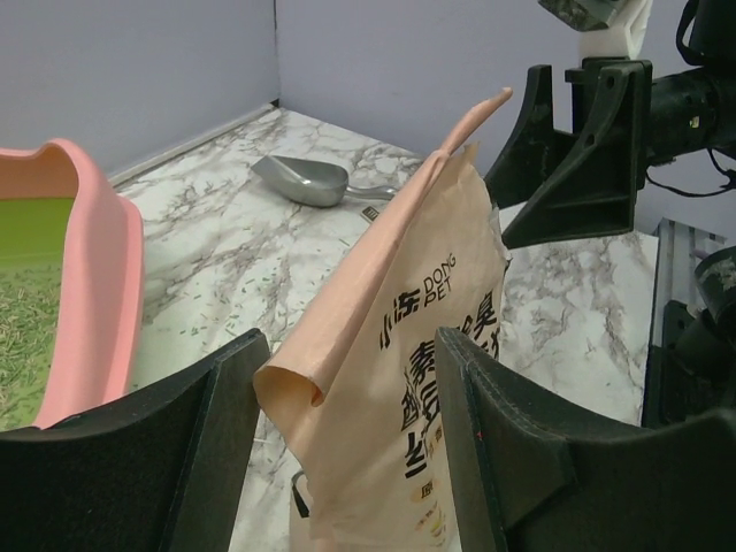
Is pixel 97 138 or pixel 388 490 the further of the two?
pixel 97 138

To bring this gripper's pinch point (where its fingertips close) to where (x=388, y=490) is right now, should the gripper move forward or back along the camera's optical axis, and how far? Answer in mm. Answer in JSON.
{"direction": "forward", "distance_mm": 28}

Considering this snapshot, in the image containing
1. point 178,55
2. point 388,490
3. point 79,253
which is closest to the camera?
point 388,490

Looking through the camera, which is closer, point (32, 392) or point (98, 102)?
point (32, 392)

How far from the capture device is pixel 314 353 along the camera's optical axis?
0.12 m

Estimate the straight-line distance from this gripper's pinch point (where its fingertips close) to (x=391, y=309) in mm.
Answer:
21

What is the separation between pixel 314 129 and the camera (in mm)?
826

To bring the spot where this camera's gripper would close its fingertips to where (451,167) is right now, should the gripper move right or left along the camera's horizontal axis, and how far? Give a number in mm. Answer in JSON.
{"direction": "right", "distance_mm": 42}

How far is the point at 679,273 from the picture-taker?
0.62 meters

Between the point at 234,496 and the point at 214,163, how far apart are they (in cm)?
67.4

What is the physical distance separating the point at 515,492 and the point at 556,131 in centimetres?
34.2

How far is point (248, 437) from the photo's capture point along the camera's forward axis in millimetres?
123

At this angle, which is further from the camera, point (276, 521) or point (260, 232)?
point (260, 232)

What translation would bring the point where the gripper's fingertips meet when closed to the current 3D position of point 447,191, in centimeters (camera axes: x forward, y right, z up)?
(5.2, 4.1, 5.9)

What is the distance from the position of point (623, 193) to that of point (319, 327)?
24.4 centimetres

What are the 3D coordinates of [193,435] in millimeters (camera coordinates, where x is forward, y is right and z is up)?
(86, -34, -29)

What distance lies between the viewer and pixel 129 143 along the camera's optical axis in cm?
66.2

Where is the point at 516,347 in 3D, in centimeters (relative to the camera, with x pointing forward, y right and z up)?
(48.9, 15.7, -7.1)

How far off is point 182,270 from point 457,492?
0.48m

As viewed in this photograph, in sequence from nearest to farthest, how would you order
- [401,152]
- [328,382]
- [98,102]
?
[328,382] → [98,102] → [401,152]

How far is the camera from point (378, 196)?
2.227ft

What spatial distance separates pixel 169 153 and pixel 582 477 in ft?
2.56

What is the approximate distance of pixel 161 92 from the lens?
676mm

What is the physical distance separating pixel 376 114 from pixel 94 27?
0.46 m

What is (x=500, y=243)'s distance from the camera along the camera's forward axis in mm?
246

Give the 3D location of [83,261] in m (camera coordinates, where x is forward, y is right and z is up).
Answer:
(0.325, -0.210, 0.015)

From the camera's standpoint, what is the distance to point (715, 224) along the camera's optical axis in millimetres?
677
